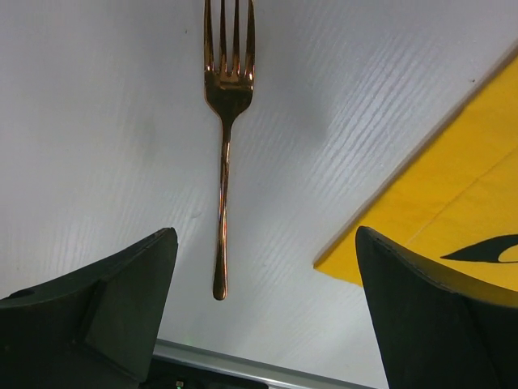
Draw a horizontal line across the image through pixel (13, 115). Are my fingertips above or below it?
below
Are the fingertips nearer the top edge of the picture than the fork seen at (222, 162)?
no
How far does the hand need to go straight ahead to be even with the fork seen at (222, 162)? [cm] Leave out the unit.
4.7
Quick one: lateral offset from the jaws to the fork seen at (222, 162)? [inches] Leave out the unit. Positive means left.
0.9
